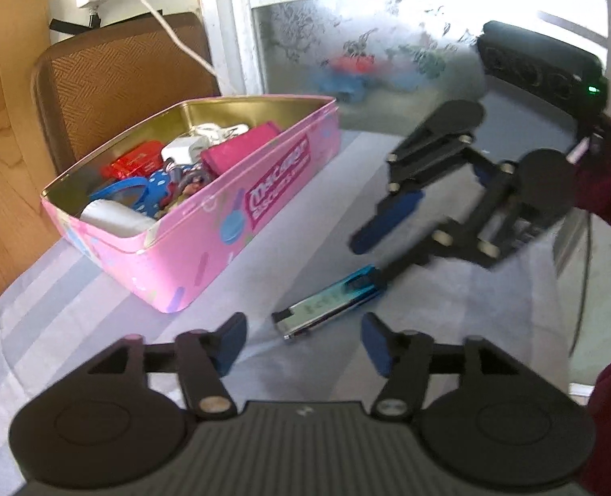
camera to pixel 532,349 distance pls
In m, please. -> Around 0.144 m.
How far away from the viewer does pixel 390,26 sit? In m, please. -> Pixel 390,26 sits about 0.386 m away.
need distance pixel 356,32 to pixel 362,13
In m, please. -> It comes to 0.039 m.
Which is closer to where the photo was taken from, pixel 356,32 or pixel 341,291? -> Closer: pixel 341,291
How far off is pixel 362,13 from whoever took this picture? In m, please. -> About 0.387 m.
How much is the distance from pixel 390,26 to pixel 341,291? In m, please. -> 0.463 m
